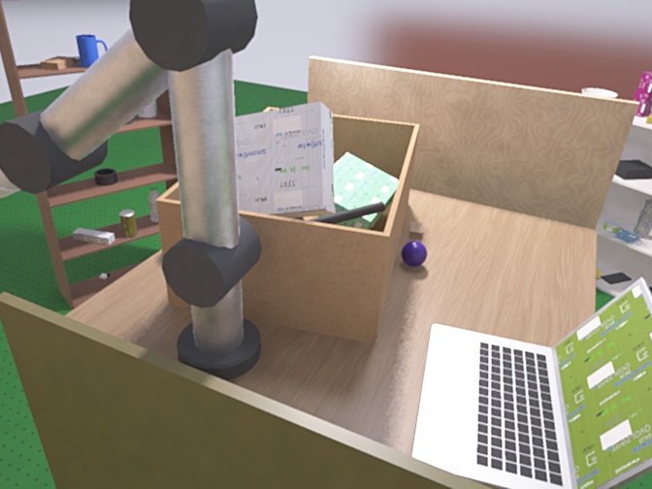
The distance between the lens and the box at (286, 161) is 36.4in.
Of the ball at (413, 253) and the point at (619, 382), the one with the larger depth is the ball at (413, 253).
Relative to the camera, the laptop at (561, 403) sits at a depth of 32.3in.
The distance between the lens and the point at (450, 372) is 34.3in.
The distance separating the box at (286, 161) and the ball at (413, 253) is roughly 14.5in.
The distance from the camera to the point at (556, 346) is 36.4in.
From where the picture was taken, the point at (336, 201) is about 45.4in away.
